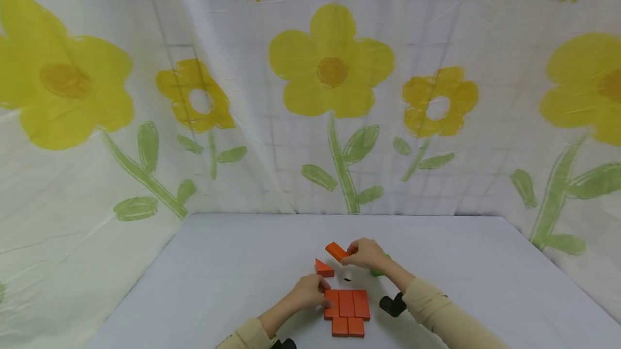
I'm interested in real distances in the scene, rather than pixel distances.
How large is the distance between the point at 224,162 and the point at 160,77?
0.829 ft

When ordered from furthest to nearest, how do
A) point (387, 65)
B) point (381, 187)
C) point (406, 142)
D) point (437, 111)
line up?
1. point (381, 187)
2. point (406, 142)
3. point (437, 111)
4. point (387, 65)

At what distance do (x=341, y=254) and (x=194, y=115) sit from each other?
0.50 meters

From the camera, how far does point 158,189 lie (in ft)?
1.99

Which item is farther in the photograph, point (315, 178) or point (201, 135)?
point (315, 178)

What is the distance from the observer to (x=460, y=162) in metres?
0.62

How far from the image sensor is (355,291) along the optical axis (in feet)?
1.62

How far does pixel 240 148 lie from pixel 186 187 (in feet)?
0.73

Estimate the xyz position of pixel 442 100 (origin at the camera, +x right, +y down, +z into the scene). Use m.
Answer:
(0.298, -0.192, 0.535)

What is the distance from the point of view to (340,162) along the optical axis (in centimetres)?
64.1

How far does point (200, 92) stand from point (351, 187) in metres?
0.47

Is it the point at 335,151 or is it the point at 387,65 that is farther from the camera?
the point at 335,151

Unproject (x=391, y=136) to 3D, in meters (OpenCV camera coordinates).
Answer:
(0.202, -0.110, 0.600)

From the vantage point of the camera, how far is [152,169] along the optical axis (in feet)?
1.93

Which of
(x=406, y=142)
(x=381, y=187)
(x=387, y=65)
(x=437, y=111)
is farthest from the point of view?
(x=381, y=187)

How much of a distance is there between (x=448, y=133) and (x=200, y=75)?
61.1 cm

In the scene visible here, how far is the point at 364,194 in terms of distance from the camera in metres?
0.70

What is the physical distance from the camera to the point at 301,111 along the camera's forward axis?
55.9 cm

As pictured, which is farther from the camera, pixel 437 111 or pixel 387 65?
pixel 437 111

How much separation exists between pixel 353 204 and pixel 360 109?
1.066 feet

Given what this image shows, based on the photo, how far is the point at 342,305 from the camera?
46.4 cm

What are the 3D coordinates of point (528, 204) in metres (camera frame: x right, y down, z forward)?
(0.577, 0.089, 0.619)

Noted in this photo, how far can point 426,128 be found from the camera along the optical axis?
1.895 feet
